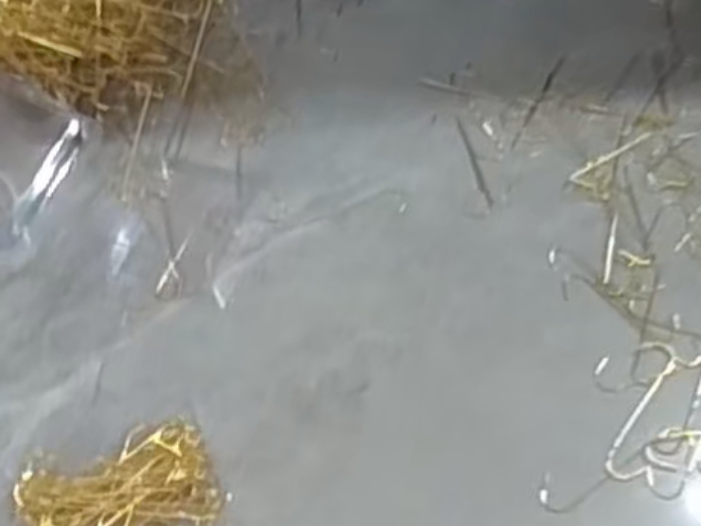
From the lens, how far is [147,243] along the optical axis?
1.477ft

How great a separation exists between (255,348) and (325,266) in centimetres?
5.0

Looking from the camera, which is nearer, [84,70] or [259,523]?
[259,523]

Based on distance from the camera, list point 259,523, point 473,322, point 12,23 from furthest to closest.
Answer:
point 12,23 > point 473,322 > point 259,523

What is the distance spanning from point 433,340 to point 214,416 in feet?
0.308

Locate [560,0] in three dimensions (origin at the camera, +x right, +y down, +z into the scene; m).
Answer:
(0.112, -0.140, 0.546)

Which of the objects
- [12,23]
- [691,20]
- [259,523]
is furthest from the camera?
[691,20]

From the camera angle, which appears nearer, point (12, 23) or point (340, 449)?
point (340, 449)

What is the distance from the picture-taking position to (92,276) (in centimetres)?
44.1

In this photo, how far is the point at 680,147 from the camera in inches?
18.79

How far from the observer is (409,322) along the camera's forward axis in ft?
1.374

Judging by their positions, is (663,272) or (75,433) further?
(663,272)

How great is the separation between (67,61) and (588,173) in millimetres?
249

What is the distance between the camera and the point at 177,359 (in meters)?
0.413

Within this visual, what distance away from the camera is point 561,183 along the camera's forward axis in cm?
46.6

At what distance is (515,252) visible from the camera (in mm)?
442

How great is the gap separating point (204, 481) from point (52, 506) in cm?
5.6

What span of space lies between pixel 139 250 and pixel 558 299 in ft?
0.603

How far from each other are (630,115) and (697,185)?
5.1 cm

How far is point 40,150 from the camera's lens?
0.475 metres

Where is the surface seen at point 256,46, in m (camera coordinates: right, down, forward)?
(-0.049, -0.113, 0.528)

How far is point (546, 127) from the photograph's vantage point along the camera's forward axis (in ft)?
1.605

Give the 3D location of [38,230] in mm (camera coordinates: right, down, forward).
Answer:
(-142, -14, 458)
